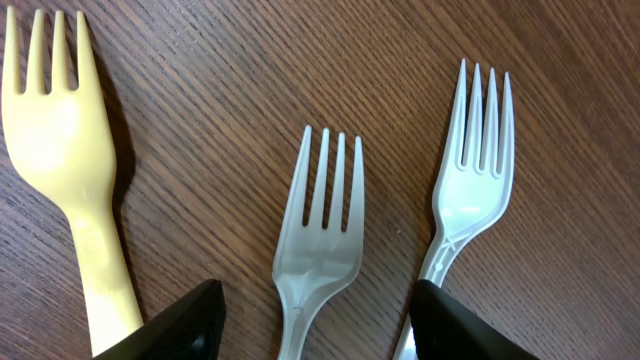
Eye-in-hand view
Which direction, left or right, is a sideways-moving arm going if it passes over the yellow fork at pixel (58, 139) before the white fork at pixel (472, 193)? Right.
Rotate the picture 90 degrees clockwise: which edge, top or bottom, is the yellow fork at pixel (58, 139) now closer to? Top.
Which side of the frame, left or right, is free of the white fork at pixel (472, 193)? Left.
